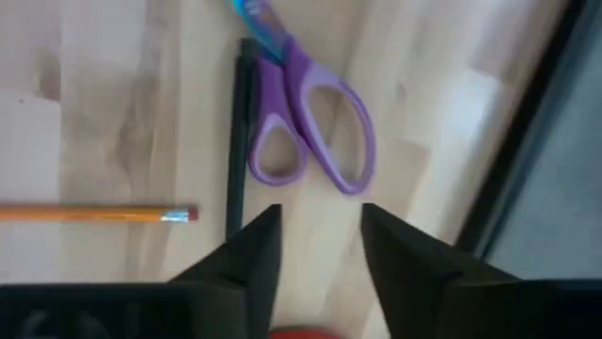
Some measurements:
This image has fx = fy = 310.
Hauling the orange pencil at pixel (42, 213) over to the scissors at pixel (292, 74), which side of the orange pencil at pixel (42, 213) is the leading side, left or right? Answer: right
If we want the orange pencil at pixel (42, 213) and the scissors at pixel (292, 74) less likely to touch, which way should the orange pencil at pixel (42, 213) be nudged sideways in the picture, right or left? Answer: left
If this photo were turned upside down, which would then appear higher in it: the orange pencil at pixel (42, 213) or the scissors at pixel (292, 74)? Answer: the orange pencil
